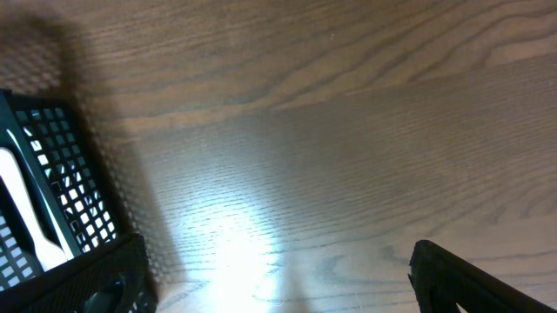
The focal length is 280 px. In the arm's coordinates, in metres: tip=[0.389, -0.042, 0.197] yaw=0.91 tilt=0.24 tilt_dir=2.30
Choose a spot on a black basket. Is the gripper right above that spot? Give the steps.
Black basket: at (39, 120)
Spot straight below the gripper: (268, 151)
Gap right in the picture ≈ -0.195 m
Gap up in the picture ≈ 0.037 m
Picture right, in the arm's axes = (cos(yaw), sin(yaw)) = (cos(0.91), sin(0.91)) = (0.614, 0.790)
Picture up, in the arm's axes = (-sin(yaw), cos(yaw)) = (-0.790, 0.614)
Move = gap right · picture right + gap up · picture up = -0.195 · (0.614, 0.790) + 0.037 · (-0.790, 0.614) = (-0.149, -0.131) m
New position = tip + move = (0.389, -0.042) + (-0.149, -0.131) = (0.240, -0.173) m
Length of the move = √((-0.149)² + (-0.131)²) = 0.198 m
Lined up (within 0.02 m)? 0.198 ≥ 0.02, so no
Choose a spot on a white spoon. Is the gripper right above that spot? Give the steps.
White spoon: at (50, 256)
Spot straight below the gripper: (268, 151)
Gap right in the picture ≈ -0.240 m
Gap up in the picture ≈ -0.115 m
Picture right, in the arm's axes = (cos(yaw), sin(yaw)) = (cos(0.91), sin(0.91)) = (0.614, 0.790)
Picture up, in the arm's axes = (-sin(yaw), cos(yaw)) = (-0.790, 0.614)
Move = gap right · picture right + gap up · picture up = -0.240 · (0.614, 0.790) + (-0.115) · (-0.790, 0.614) = (-0.057, -0.260) m
New position = tip + move = (0.389, -0.042) + (-0.057, -0.260) = (0.332, -0.302) m
Length of the move = √((-0.057)² + (-0.260)²) = 0.266 m
Lined up (within 0.02 m)? 0.266 ≥ 0.02, so no
